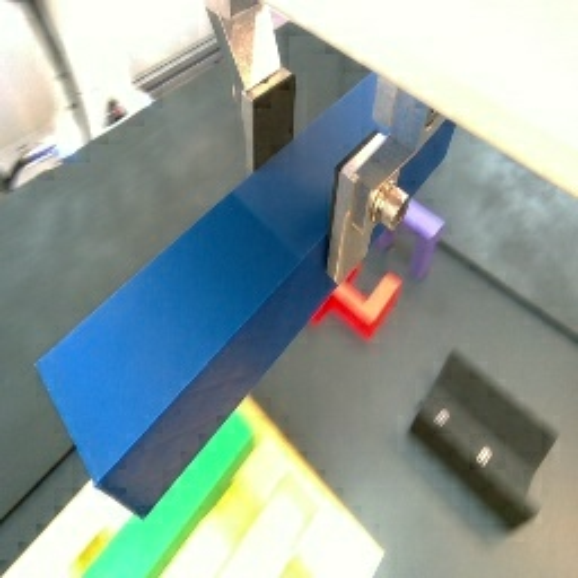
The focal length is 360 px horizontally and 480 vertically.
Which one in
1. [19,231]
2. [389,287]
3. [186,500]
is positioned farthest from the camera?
[389,287]

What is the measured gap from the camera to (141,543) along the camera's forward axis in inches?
11.04

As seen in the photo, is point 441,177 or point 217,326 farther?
point 441,177

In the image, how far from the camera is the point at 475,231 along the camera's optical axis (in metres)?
0.52

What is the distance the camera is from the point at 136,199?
435 mm

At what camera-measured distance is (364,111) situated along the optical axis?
0.18 m

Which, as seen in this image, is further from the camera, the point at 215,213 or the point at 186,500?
the point at 186,500

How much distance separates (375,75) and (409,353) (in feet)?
1.05

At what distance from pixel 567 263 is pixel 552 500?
23.5cm

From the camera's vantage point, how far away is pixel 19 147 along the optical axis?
0.69 meters

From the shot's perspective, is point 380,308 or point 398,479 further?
point 380,308

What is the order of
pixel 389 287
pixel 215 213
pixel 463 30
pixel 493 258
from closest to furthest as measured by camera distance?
pixel 463 30 < pixel 215 213 < pixel 389 287 < pixel 493 258

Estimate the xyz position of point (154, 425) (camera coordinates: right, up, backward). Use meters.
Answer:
(-0.039, -0.031, -0.108)

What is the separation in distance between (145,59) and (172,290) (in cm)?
96.5

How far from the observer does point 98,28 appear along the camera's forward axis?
1.589ft

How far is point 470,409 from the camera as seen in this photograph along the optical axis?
407 mm

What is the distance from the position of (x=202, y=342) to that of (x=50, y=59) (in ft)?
1.71

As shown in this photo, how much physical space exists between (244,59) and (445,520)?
0.38 metres

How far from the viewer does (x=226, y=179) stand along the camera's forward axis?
1.652 feet

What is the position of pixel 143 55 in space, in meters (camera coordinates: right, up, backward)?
(-0.362, 0.462, -0.913)

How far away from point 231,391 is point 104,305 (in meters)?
0.05

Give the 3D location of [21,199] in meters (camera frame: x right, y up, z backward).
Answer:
(-0.276, 0.073, -0.370)

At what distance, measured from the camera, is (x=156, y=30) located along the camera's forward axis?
0.93 meters
